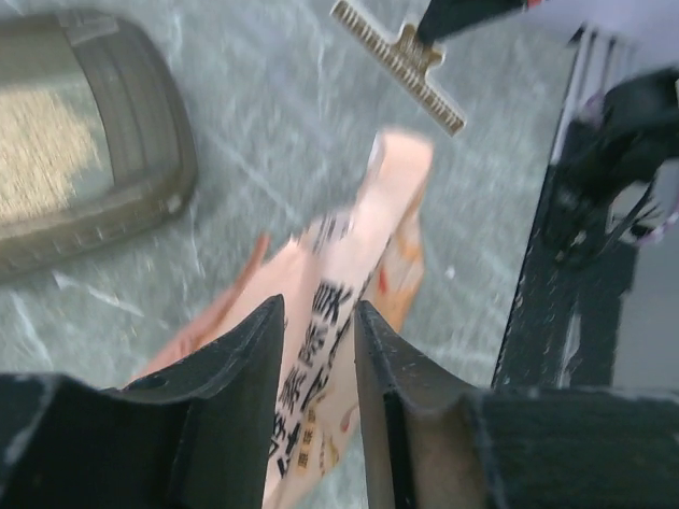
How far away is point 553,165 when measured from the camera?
52.6 centimetres

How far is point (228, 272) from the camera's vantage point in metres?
0.42

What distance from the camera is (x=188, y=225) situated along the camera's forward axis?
0.43 m

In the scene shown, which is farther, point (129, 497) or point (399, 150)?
point (399, 150)

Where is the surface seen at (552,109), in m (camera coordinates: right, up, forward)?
(0.287, 0.196, 0.566)

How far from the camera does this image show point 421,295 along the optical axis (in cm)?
43.7

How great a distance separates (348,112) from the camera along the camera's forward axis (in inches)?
20.30

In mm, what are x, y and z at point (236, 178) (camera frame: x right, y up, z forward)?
(-113, 83, 460)

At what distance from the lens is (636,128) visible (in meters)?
0.39

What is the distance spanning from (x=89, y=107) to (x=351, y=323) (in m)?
0.41

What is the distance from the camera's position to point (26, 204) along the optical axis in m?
0.41

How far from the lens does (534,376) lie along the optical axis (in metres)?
0.42

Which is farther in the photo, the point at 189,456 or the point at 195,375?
the point at 195,375

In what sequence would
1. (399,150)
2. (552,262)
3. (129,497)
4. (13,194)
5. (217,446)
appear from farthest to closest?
(552,262) → (13,194) → (399,150) → (217,446) → (129,497)

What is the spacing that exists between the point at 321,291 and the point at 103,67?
333 millimetres

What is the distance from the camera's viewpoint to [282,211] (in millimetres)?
453

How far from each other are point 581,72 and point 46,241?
68.5cm

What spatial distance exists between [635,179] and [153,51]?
50.8 cm

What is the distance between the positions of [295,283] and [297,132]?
269 mm

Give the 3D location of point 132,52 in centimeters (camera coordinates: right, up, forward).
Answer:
(-20.2, 19.8, 40.8)

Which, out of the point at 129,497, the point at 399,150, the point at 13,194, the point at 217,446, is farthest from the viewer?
the point at 13,194

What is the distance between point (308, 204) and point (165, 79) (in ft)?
0.61

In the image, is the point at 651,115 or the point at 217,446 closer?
the point at 217,446
